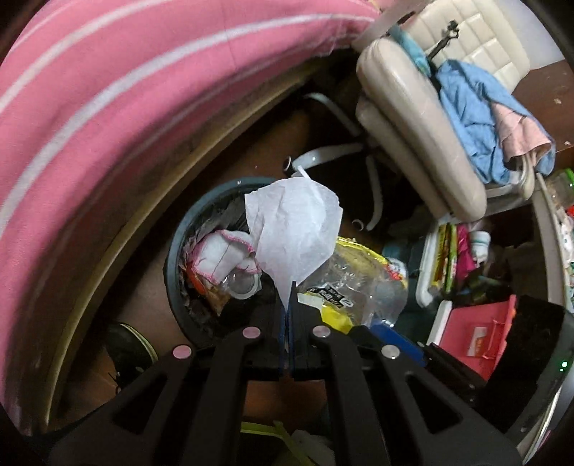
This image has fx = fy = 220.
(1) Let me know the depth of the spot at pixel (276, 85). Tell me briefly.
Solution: About 15.3 in.
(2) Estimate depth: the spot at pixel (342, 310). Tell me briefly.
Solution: I'd say 5.1 in.
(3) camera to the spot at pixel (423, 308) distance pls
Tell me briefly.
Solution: Its depth is about 22.5 in.
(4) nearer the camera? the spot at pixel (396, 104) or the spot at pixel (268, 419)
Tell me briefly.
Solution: the spot at pixel (396, 104)
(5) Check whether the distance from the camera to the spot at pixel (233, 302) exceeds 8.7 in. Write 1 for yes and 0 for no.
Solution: 1
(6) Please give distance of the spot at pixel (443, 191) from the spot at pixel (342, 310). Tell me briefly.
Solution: It's about 16.7 in.
